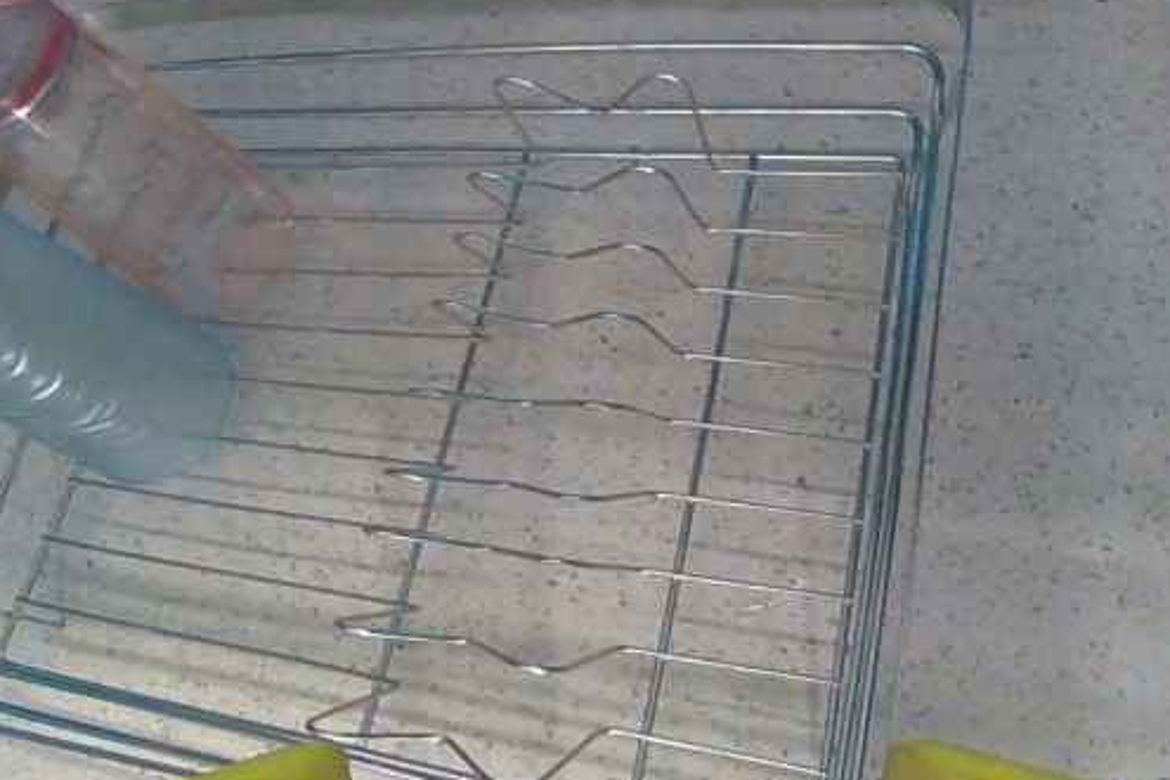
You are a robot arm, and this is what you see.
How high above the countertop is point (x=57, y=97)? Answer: Its height is 6.0 inches.
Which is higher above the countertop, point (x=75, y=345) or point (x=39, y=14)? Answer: Point (x=39, y=14) is higher.
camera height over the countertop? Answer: It's 14.3 inches up.
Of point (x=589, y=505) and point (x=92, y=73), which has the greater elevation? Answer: It's point (x=92, y=73).
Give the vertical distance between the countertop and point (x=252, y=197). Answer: It's 1.7 inches up.
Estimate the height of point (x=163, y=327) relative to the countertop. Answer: It's 2.7 inches up.
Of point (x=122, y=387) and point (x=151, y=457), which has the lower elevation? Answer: Point (x=151, y=457) is lower.
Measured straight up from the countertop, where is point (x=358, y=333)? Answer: It's 0.0 inches up.
